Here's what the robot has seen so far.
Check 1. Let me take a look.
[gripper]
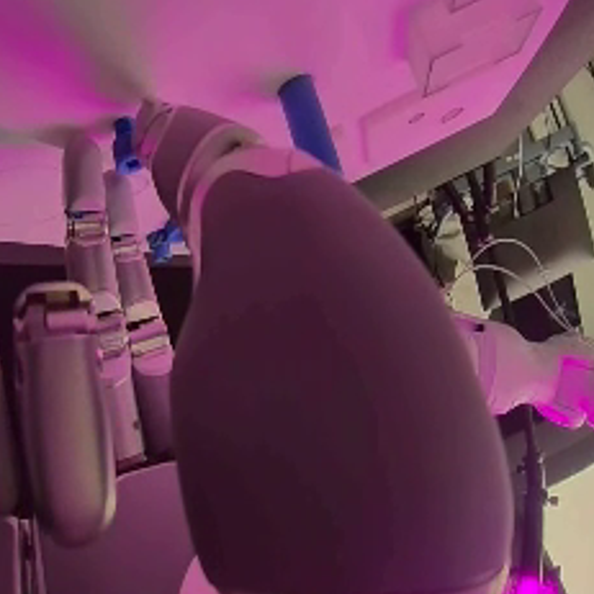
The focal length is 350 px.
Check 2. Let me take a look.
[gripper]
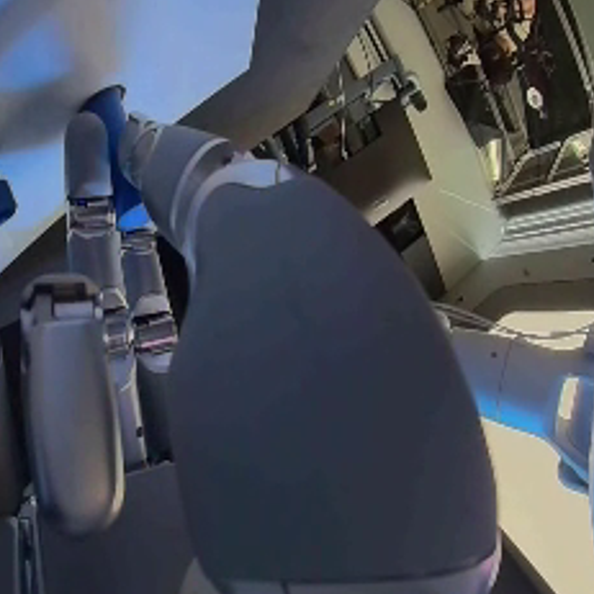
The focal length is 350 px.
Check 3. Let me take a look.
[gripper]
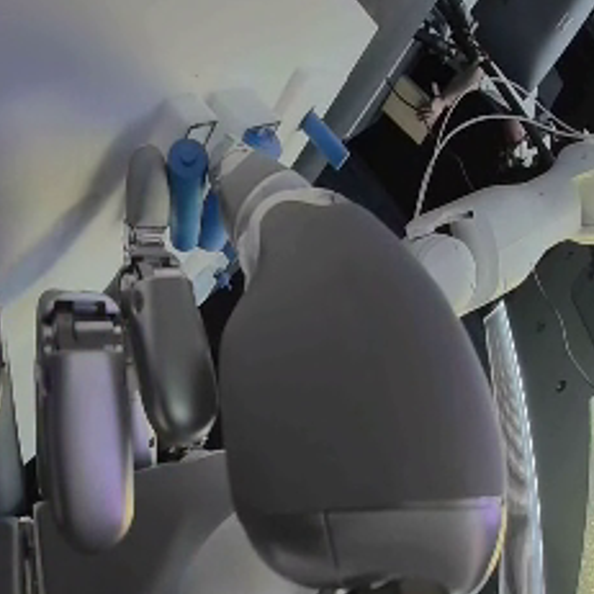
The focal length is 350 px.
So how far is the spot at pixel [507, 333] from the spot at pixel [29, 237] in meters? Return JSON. {"estimate_m": 3.319}
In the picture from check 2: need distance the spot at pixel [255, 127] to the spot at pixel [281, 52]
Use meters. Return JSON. {"estimate_m": 0.192}
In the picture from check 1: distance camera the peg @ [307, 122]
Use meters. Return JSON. {"estimate_m": 0.132}
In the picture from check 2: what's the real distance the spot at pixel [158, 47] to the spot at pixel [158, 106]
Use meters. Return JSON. {"estimate_m": 0.051}
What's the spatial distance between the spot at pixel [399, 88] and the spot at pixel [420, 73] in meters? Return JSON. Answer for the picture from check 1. {"estimate_m": 0.043}
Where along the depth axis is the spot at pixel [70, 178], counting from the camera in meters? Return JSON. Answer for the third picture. {"estimate_m": 0.089}
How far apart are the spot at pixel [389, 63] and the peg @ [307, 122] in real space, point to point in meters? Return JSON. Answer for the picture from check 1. {"estimate_m": 0.079}
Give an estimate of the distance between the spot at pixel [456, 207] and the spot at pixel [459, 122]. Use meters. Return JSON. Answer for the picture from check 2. {"estimate_m": 0.642}
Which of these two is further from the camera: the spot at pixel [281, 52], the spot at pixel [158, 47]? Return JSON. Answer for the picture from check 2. {"estimate": "spot at pixel [281, 52]"}
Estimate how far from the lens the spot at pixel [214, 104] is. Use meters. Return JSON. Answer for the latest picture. {"estimate_m": 0.131}
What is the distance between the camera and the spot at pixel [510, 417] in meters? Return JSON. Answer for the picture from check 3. {"estimate_m": 2.327}
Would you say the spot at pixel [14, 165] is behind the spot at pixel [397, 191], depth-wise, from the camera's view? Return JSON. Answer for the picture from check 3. {"estimate": false}
